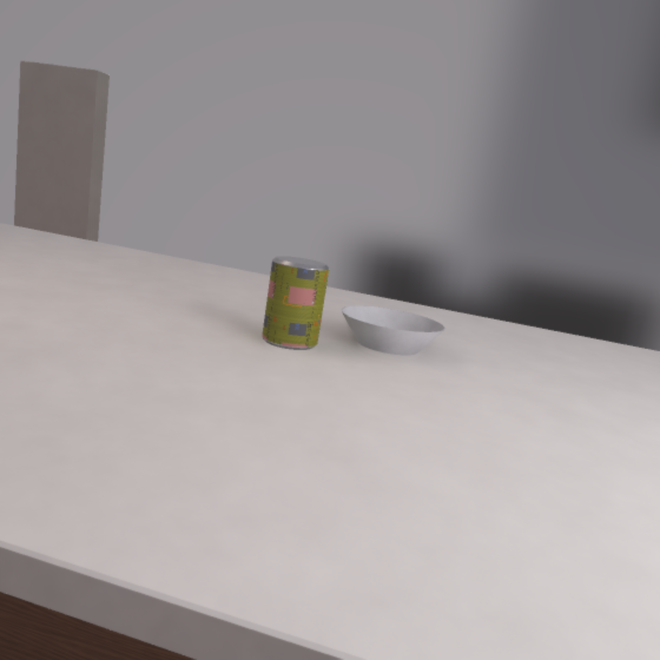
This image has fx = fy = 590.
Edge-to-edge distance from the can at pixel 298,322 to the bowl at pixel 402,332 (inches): 1.7
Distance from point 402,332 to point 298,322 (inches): 5.5
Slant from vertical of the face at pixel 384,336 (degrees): 36
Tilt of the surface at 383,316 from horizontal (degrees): 54
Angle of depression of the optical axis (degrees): 13
